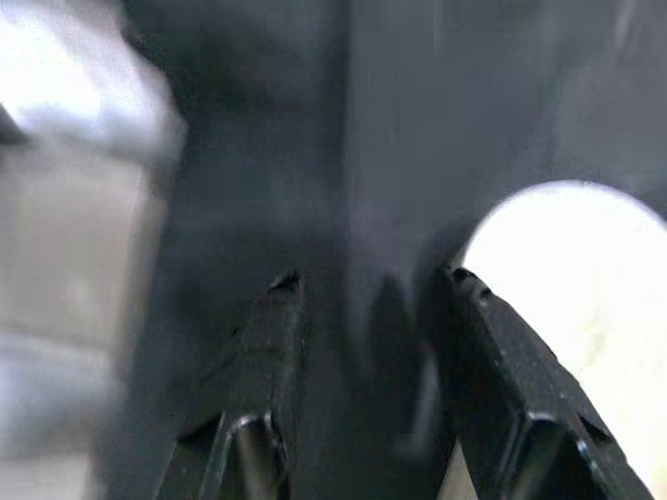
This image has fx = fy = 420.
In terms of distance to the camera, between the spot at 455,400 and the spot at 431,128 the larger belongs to the spot at 431,128.
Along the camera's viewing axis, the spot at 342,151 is 137 millimeters out.
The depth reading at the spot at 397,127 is 139 millimeters.
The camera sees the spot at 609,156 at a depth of 143 millimeters.
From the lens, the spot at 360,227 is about 135 millimeters away.
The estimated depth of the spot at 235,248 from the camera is 132 millimeters.
